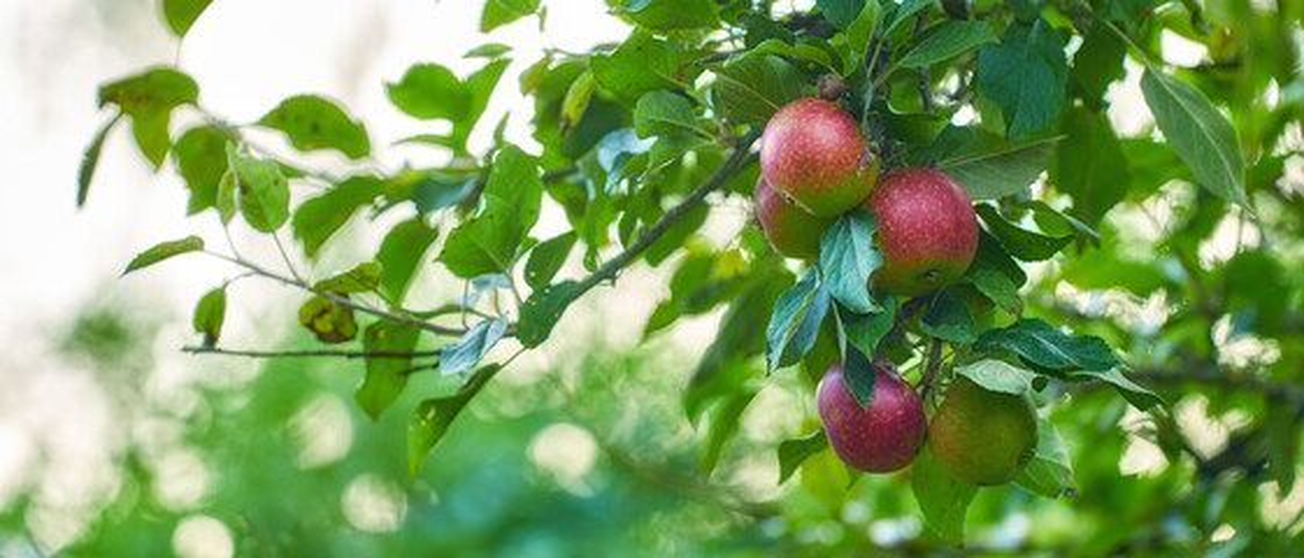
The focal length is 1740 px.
<question>Planning a pinch grasp: is the ripe red apple @ (923, 231) narrower than the 5.3 centimetres finger gap?</question>
<answer>no</answer>
<question>Which object is physically larger, the leaf @ (1049, 347) or the cluster of apples @ (914, 266)?</question>
<answer>the cluster of apples</answer>
<question>Could you tell me the width of the cluster of apples @ (914, 266)? Spell it out.</question>
<answer>eleven centimetres</answer>
<question>Guess the length of the thin stem @ (312, 354). Spell it out.</question>
<answer>seventeen centimetres</answer>
<question>Compare the branch @ (665, 219) with the leaf @ (1049, 347): which one is closer to the camera?</question>
<answer>the leaf</answer>
<question>So how far away from us is the thin stem @ (312, 354) in this picture? Spell it out.</question>
<answer>one hundred seventeen centimetres</answer>
